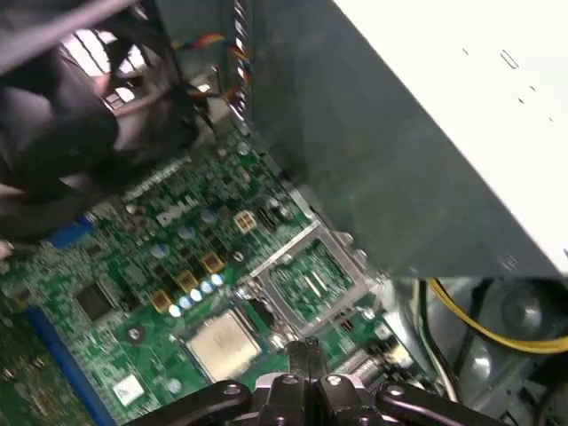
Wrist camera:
I want to know how far the spot at pixel [100, 263] is from the camera. In mm, please. Answer in a sentence. The distance from the camera to the spot at pixel [100, 263] is 210 millimeters.
I want to know how far the grey power-supply box seen at [426, 134] is from the camera. In mm, please. Answer in a sentence. The distance from the camera to the grey power-supply box seen at [426, 134] is 96 millimeters.
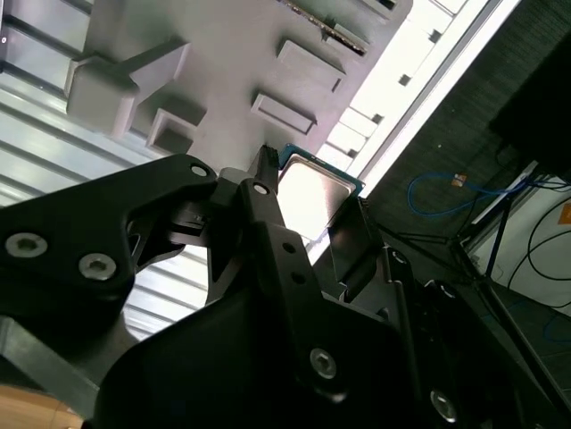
I want to know how far the spot at pixel [21, 116] is from the camera. In mm, please. Answer in a sentence. The distance from the camera to the spot at pixel [21, 116] is 328 millimeters.
I want to know how far the cpu seen at [308, 191] is from the camera. In mm, please. Answer in a sentence. The distance from the camera to the cpu seen at [308, 191] is 144 millimeters.
